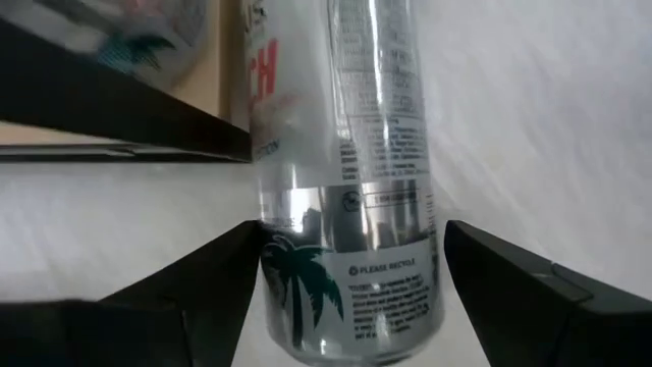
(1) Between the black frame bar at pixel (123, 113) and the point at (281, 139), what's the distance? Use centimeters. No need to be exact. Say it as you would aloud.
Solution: Four centimetres
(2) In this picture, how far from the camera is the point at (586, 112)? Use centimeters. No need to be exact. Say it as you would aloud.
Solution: Fourteen centimetres
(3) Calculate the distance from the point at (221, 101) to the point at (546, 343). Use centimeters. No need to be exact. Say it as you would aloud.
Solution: Ten centimetres
